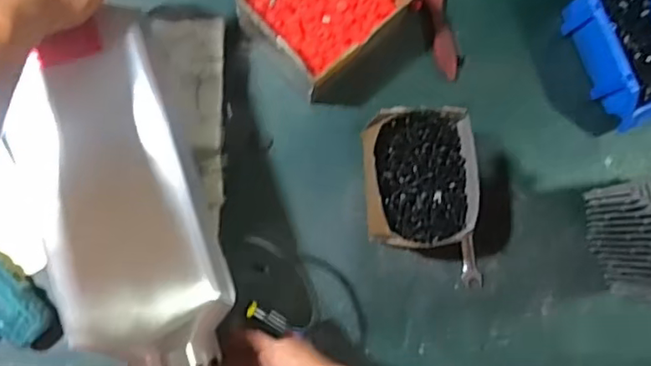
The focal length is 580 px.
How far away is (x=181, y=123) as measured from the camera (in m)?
0.626

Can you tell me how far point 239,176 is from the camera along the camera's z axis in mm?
692

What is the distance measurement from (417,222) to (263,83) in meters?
0.249

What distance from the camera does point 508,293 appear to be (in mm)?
711

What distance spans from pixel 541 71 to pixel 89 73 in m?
0.552

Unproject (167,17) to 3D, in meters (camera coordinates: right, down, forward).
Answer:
(-0.179, -0.188, 0.648)

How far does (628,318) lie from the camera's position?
0.709 m

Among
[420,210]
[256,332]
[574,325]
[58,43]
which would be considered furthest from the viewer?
[574,325]

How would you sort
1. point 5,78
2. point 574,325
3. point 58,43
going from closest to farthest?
point 5,78
point 58,43
point 574,325

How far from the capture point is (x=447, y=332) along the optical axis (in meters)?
0.692

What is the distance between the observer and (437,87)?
73.1cm

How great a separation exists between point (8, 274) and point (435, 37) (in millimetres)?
564

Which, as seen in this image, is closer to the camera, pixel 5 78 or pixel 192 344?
pixel 5 78

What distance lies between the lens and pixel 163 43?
63.2 cm

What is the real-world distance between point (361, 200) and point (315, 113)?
11.9 centimetres

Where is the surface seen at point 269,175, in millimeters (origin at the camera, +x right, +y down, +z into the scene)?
(-68, -9, 693)

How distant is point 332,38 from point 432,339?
0.368 m

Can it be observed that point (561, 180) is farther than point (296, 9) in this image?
Yes

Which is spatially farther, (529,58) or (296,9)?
(529,58)

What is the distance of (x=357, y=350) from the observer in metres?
0.685

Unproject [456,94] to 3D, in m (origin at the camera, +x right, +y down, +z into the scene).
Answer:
(0.163, -0.111, 0.732)

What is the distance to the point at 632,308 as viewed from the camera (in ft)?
2.303

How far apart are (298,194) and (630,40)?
46.2 centimetres
